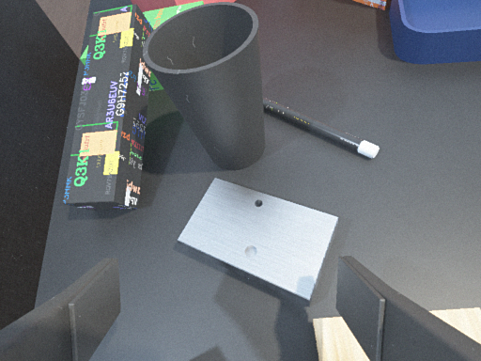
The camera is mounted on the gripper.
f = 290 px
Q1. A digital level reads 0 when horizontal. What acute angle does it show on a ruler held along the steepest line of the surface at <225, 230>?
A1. 0 deg

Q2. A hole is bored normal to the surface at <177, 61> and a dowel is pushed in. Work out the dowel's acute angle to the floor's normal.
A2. 84 deg

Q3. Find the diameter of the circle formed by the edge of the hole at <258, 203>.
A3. 0.5 centimeters

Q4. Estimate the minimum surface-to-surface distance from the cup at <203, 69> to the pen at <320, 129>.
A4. 1.9 centimeters

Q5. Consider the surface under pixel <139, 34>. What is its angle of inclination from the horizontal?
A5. 90 deg

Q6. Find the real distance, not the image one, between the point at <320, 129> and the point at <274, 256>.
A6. 10.8 centimeters

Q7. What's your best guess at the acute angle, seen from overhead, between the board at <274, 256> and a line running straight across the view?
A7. 27 deg

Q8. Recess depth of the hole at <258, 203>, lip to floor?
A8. 0.7 centimeters

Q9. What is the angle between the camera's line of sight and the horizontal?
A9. 55 deg

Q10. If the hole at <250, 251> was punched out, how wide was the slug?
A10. 0.7 centimeters

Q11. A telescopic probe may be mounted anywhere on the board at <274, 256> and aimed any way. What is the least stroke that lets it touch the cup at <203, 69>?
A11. 1.7 centimeters

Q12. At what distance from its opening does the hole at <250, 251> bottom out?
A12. 0.4 centimeters

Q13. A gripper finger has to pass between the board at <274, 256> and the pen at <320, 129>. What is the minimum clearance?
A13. 5.9 centimeters

